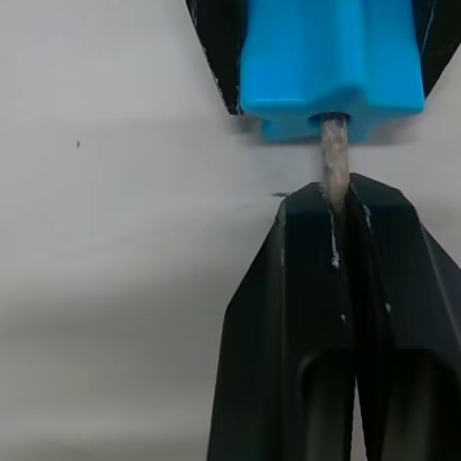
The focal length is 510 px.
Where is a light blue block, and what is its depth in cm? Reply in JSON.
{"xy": [330, 44], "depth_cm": 8.3}
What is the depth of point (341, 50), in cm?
8.1
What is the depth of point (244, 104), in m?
0.09
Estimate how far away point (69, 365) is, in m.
0.09
